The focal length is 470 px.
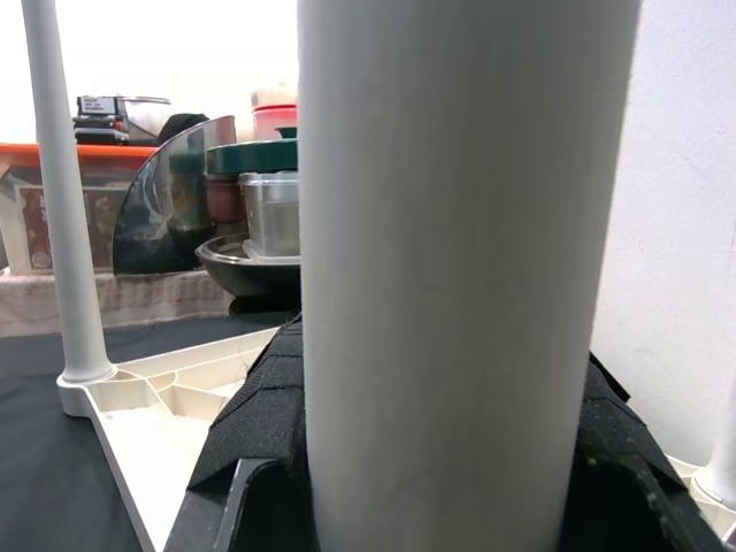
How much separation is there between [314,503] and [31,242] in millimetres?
1244

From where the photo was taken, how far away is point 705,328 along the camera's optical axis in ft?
1.291

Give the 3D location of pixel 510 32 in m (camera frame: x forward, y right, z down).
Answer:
(0.049, 0.015, -0.025)

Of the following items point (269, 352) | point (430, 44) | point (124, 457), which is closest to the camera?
point (430, 44)

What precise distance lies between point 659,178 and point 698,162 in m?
0.036

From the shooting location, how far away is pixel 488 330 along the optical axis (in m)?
0.056

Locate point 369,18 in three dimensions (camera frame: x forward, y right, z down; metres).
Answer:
(0.051, 0.000, -0.028)

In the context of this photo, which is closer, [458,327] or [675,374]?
[458,327]

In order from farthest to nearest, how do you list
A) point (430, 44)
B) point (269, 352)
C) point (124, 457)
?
point (124, 457), point (269, 352), point (430, 44)

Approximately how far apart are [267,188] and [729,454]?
2.171 feet

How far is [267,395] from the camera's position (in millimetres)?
69

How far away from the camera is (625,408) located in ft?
0.244

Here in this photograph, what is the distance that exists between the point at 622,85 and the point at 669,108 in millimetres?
458

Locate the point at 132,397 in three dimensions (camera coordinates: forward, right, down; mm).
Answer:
(477, -241, 133)

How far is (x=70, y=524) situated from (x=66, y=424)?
6.23 inches

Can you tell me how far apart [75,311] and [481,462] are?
0.530 metres

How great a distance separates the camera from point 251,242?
2.903 ft

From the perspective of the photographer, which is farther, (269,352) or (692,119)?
(692,119)

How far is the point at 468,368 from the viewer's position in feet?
0.187

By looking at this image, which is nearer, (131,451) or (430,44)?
(430,44)

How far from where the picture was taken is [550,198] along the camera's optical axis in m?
0.054

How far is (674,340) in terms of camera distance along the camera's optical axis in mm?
418

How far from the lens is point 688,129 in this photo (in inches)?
16.02
